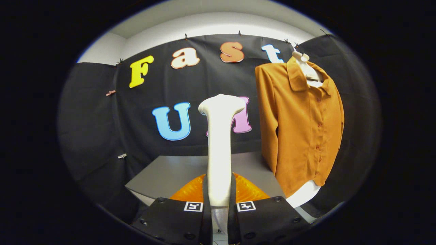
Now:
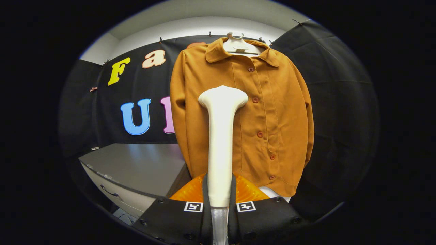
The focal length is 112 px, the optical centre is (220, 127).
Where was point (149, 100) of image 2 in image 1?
[188, 104]
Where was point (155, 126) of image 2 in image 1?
[196, 130]
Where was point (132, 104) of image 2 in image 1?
[167, 108]
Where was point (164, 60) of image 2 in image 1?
[198, 59]
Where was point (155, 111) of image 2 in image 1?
[196, 115]
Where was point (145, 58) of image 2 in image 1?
[174, 57]
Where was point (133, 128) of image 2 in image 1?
[170, 134]
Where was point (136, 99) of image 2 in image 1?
[171, 103]
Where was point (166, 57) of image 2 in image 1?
[199, 56]
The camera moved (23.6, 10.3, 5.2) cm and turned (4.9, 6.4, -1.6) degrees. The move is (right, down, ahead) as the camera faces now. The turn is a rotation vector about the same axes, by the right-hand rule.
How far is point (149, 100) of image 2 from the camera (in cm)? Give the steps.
Match in image 1: (188, 104)
Lens distortion: too large to triangulate
Depth by eye ≈ 73.1 cm
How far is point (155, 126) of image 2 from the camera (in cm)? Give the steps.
Match in image 1: (196, 130)
Lens distortion: too large to triangulate
Depth by eye ≈ 76.9 cm
